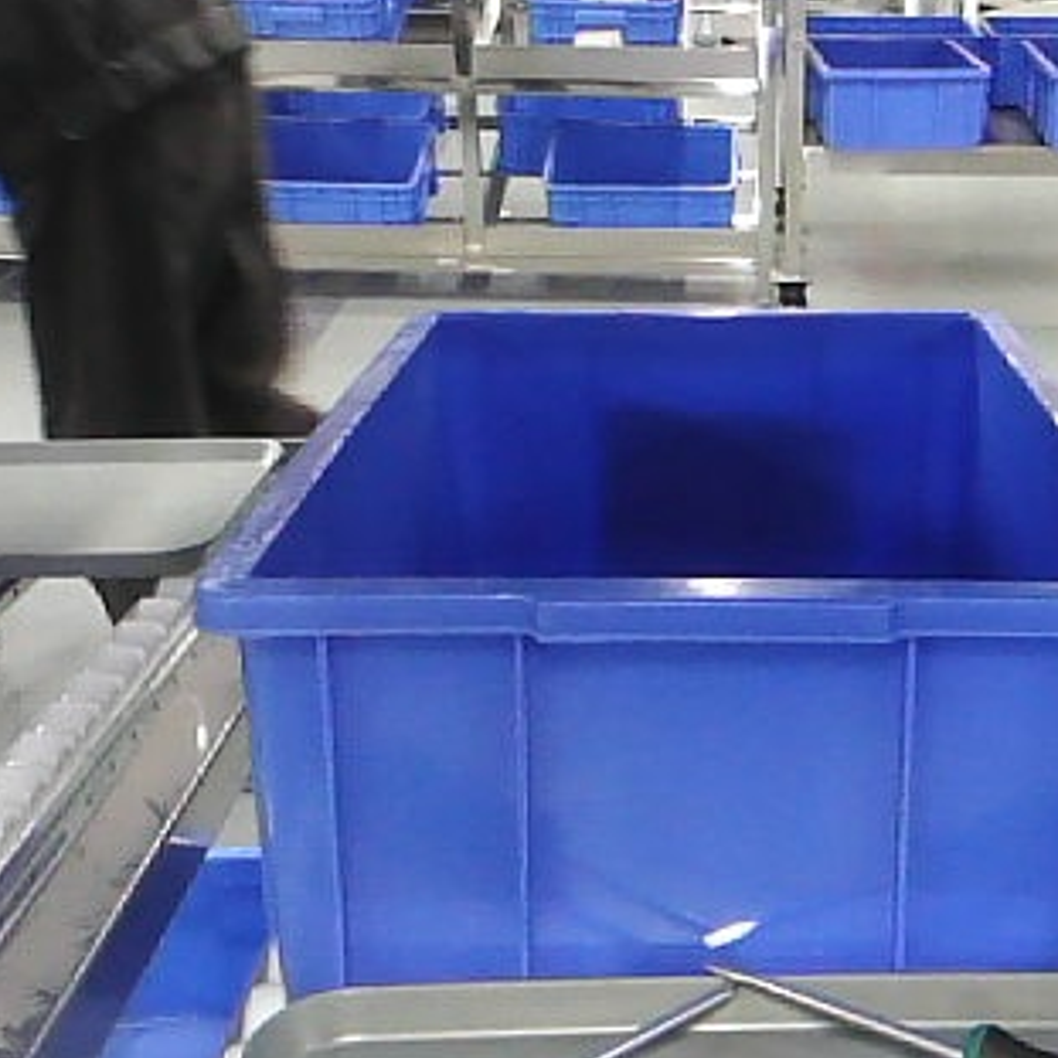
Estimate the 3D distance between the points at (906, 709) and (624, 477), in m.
0.47
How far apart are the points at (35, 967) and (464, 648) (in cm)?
20.5
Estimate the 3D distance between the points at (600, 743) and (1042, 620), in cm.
16.1
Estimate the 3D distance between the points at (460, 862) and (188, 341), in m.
1.36
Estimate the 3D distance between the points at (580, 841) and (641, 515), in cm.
44.6
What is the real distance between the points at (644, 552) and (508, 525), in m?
0.09
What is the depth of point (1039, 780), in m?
0.60
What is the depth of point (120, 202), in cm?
173.2
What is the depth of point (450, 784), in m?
0.60
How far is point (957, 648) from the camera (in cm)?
57.7
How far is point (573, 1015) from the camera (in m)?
0.61
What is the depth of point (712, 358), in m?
1.01
